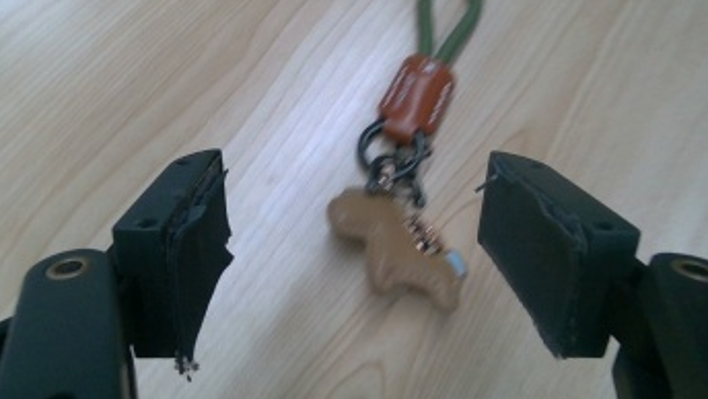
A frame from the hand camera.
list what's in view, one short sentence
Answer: A tan animal-shaped charm on dark metal rings with a red-brown sleeve and green cord, a light wood surface, and two black gripper jaws.
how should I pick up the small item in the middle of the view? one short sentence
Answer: Close the jaws gently around the tan body and lift slowly so the cord and metal rings don't snag.
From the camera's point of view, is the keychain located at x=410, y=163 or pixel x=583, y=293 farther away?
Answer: the keychain located at x=410, y=163
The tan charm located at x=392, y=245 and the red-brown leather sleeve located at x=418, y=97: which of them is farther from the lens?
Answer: the red-brown leather sleeve
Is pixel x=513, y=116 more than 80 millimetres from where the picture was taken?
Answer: yes
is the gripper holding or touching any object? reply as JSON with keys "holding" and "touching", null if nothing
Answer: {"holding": null, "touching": null}
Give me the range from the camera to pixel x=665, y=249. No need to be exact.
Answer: approx. 190 millimetres
